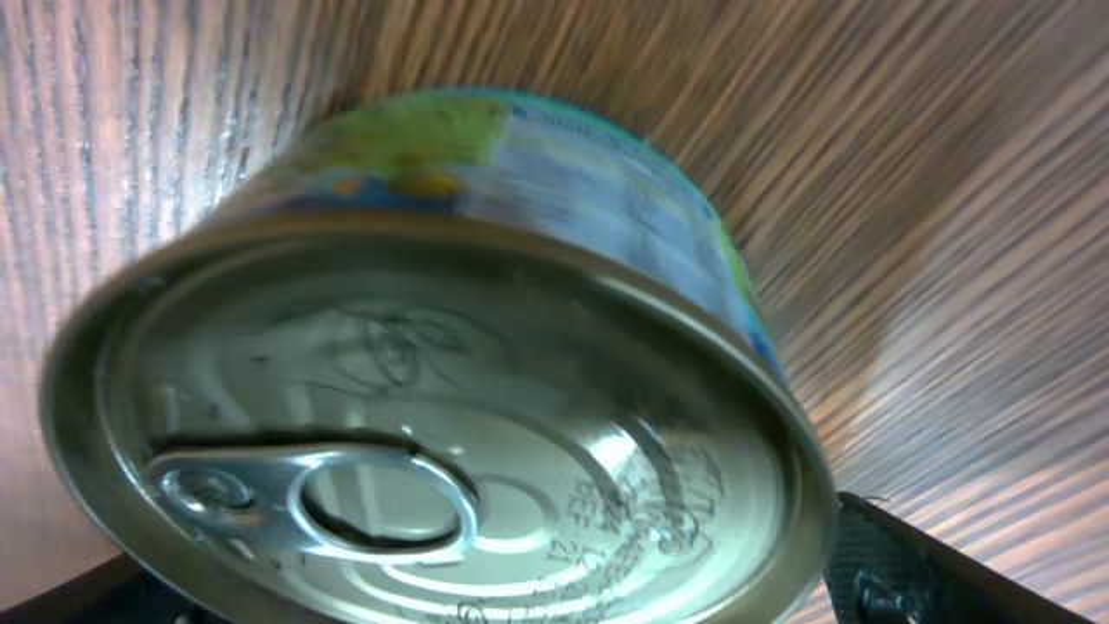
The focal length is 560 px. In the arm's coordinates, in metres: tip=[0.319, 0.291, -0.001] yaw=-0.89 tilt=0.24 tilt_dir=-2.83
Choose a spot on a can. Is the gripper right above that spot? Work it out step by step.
Can: at (472, 292)
Going straight down, the gripper lands at: (553, 461)
Gap right in the image ≈ -0.005 m
Gap up in the image ≈ 0.057 m
Image right, in the arm's axes = (cos(yaw), sin(yaw)) = (cos(-0.89), sin(-0.89)) = (0.629, -0.777)
Image up, in the arm's axes = (-sin(yaw), cos(yaw)) = (0.777, 0.629)
Move = gap right · image right + gap up · image up = -0.005 · (0.629, -0.777) + 0.057 · (0.777, 0.629) = (0.041, 0.040) m
Target = tip + move = (0.319, 0.291) + (0.041, 0.040) = (0.360, 0.331) m
Distance to move = √(0.041² + 0.040²) = 0.057 m
Lined up (within 0.02 m)? 0.057 ≥ 0.02, so no
